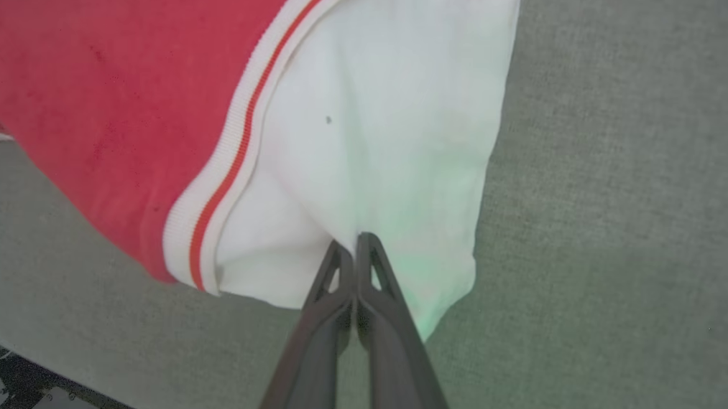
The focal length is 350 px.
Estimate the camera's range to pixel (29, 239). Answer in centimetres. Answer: Looks like 18.1 cm.
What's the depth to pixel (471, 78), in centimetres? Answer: 12.9 cm.
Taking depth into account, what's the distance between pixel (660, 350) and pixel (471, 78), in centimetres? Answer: Straight line: 12.6 cm.
